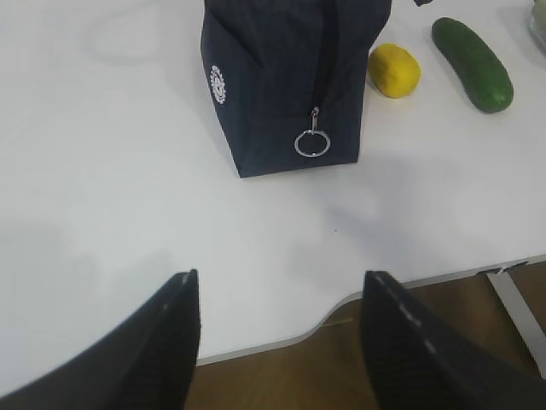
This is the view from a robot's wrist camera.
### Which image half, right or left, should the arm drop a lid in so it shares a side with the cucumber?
right

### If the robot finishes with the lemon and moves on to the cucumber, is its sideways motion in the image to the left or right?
right

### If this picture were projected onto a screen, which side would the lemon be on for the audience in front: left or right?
right

